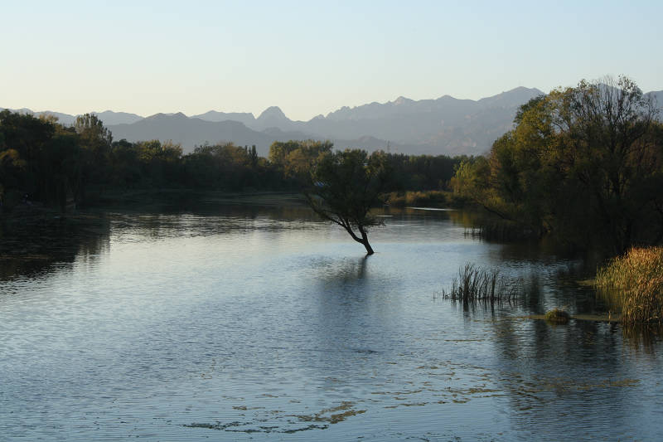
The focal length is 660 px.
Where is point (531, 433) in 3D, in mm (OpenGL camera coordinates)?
(5384, -5707, -17766)

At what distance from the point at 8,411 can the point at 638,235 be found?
48.9m

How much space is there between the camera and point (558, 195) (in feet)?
175

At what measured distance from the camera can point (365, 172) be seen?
196 feet

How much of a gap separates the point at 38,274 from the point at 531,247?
4813 centimetres

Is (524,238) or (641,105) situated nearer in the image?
(641,105)

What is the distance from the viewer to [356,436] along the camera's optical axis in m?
17.6

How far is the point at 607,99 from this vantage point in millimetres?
54531

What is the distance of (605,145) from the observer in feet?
175

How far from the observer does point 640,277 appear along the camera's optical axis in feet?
107

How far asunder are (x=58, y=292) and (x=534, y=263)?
3827 centimetres

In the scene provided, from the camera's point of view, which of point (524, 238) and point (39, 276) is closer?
point (39, 276)

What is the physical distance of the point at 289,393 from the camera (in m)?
21.4

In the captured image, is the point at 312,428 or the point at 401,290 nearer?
the point at 312,428

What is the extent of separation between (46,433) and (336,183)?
1680 inches

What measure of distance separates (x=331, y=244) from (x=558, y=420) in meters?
53.6

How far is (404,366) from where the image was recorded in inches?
984

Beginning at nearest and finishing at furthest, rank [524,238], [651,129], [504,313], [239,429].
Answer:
[239,429]
[504,313]
[651,129]
[524,238]

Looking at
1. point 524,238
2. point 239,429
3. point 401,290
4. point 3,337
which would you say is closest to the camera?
point 239,429

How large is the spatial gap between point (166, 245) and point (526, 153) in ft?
122

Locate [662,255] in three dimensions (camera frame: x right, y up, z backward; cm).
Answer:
(1869, -192, -3728)

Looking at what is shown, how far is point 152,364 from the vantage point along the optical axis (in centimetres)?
2480

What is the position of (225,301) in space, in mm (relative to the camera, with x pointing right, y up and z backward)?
(-6203, -4683, -38469)
